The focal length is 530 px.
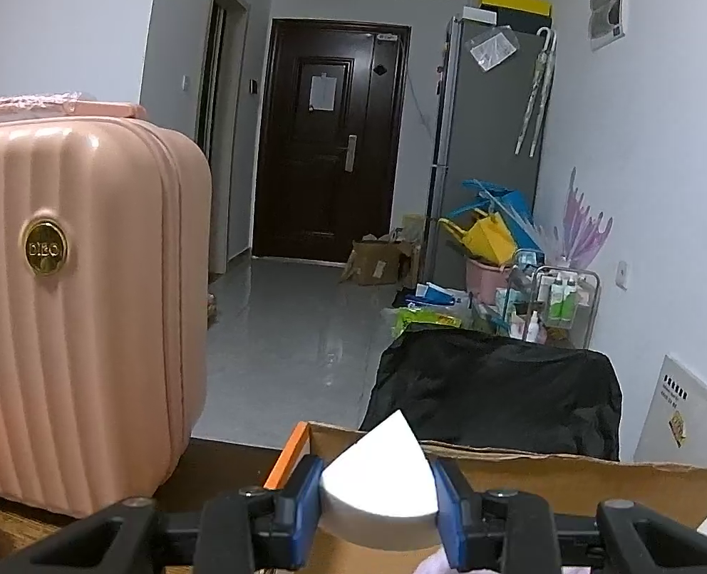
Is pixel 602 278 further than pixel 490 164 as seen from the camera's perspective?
No

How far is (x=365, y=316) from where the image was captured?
3323 mm

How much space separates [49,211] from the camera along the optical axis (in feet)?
0.733

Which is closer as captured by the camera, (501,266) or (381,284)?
(501,266)

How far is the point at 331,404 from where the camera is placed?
2.161 meters

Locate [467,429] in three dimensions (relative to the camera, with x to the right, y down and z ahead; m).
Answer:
(0.229, 0.284, 1.027)

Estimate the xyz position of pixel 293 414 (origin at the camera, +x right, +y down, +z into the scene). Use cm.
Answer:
(-23.8, 49.9, 206.0)

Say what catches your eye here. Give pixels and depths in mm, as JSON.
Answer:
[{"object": "orange-edged cardboard box", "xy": [561, 473], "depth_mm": 292}, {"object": "white wedge-shaped sponge", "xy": [375, 488], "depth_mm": 131}, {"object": "pink ribbed suitcase", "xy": [5, 318], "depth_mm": 237}]

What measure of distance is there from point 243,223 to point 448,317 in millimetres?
2527

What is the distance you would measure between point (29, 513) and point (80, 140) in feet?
0.782

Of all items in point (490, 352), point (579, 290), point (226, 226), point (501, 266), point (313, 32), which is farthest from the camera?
point (313, 32)

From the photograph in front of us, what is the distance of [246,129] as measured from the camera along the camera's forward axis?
4.157 meters

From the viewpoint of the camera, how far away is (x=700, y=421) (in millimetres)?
1008

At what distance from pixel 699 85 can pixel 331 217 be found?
3.675 m

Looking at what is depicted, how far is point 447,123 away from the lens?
2671 millimetres

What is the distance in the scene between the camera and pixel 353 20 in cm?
418.8

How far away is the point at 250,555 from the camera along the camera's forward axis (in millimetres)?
76

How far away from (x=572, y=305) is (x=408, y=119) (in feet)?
10.262
